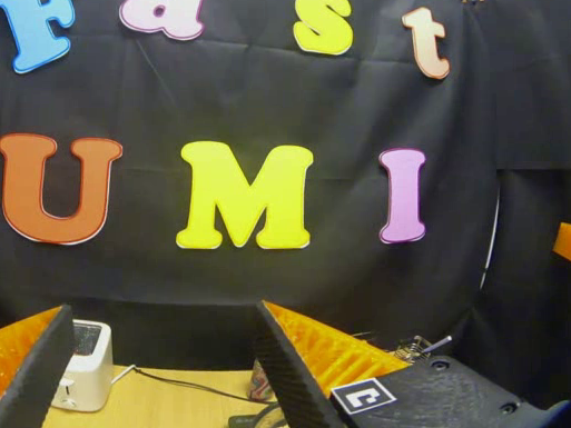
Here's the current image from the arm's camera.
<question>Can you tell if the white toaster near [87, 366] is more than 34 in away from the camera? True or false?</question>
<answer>false</answer>
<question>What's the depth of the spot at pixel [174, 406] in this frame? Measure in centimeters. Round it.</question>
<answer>68</answer>
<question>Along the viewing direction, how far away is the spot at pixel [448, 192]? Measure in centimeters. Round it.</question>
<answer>109</answer>
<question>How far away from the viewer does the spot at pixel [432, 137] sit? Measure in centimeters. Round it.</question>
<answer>106</answer>
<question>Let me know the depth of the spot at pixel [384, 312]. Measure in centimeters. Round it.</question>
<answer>109</answer>
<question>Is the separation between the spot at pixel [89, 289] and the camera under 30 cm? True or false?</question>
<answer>false</answer>
